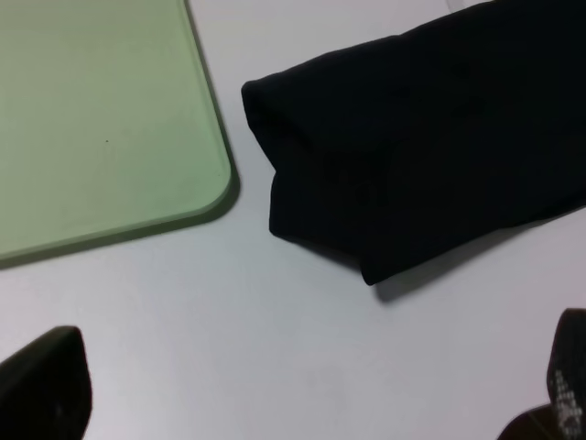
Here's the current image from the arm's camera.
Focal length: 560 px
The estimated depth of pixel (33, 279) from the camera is 37.2 cm.
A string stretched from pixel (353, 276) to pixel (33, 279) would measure 21.3 cm.
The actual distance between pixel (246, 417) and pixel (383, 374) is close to 8.7 cm.
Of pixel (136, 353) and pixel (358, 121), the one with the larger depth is pixel (358, 121).
